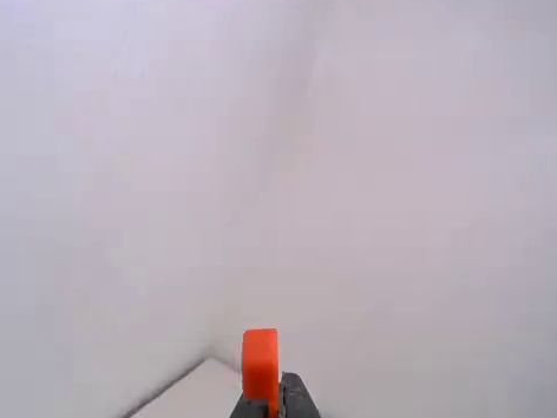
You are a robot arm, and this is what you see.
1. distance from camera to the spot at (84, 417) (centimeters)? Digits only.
65.3
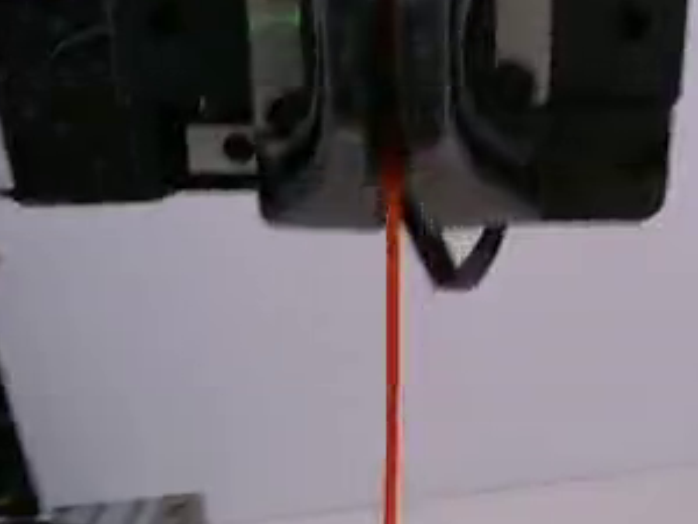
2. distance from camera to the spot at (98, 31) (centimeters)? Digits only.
24.2
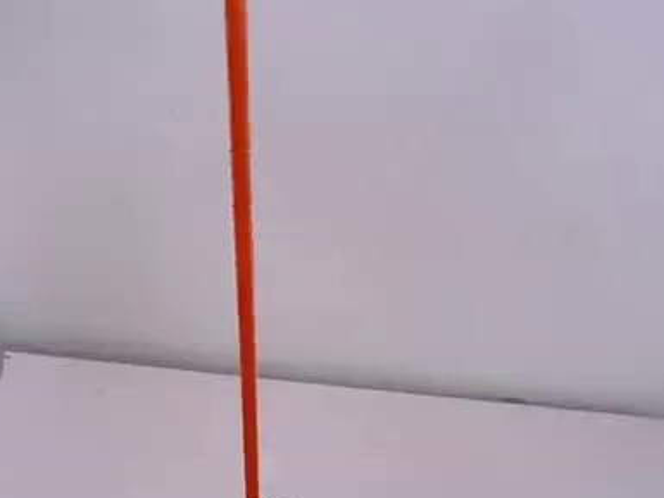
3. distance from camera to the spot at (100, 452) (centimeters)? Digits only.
48.2
